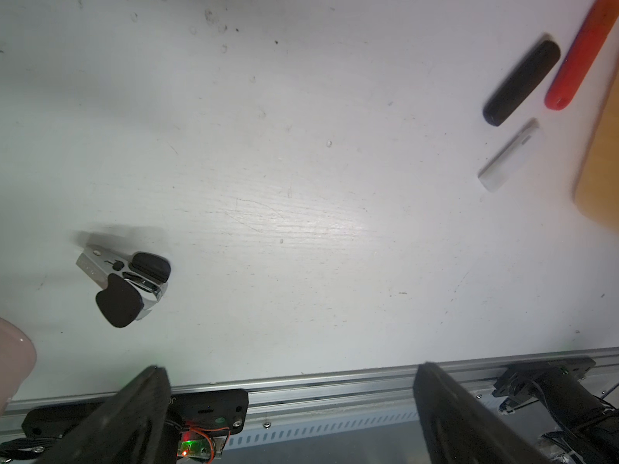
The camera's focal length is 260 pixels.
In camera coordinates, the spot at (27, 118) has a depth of 12 centimeters.
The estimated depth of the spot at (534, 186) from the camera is 25 centimeters.
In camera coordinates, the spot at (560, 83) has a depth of 19 centimeters.
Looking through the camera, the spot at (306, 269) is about 22 centimeters away.
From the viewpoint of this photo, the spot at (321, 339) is 28 centimeters away.
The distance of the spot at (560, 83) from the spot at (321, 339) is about 27 centimeters.
